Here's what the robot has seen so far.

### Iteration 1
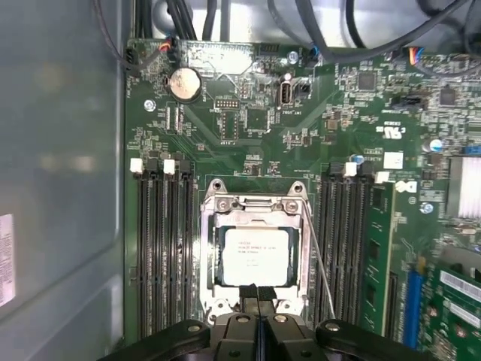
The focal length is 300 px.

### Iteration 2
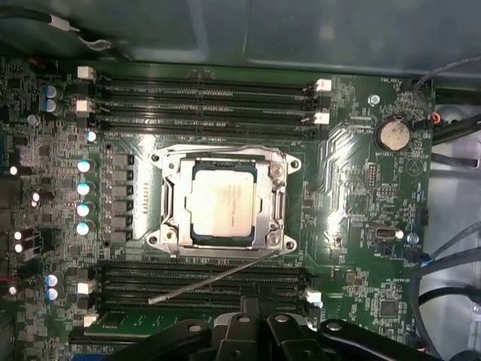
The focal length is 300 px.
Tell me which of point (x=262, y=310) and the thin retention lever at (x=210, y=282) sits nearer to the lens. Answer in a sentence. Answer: Weighing point (x=262, y=310) against the thin retention lever at (x=210, y=282) for camera distance, the nearer is point (x=262, y=310).
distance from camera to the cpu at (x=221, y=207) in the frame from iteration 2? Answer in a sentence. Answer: Looking through the camera, the cpu at (x=221, y=207) in the frame from iteration 2 is about 7.8 inches away.
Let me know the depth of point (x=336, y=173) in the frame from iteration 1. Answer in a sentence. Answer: Along the camera's viewing axis, point (x=336, y=173) in the frame from iteration 1 is 7.8 inches out.
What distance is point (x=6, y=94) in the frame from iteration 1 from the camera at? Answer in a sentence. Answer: The distance between the camera and point (x=6, y=94) in the frame from iteration 1 comes out to 3.9 inches.
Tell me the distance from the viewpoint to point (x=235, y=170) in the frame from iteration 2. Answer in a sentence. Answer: The camera is separated from point (x=235, y=170) in the frame from iteration 2 by 7.9 inches.
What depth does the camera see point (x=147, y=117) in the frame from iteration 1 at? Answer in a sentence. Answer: The camera sees point (x=147, y=117) in the frame from iteration 1 at a depth of 8.0 inches.
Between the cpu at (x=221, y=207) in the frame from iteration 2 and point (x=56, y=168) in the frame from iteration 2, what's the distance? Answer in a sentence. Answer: The cpu at (x=221, y=207) in the frame from iteration 2 and point (x=56, y=168) in the frame from iteration 2 sit about 4.6 inches from each other.
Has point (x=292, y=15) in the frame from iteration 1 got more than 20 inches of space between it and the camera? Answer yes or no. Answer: No.
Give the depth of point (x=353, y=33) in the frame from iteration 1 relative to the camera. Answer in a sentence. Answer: Along the camera's viewing axis, point (x=353, y=33) in the frame from iteration 1 is 8.1 inches out.
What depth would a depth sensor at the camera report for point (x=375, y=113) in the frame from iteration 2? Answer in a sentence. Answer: The distance between the camera and point (x=375, y=113) in the frame from iteration 2 comes out to 8.1 inches.
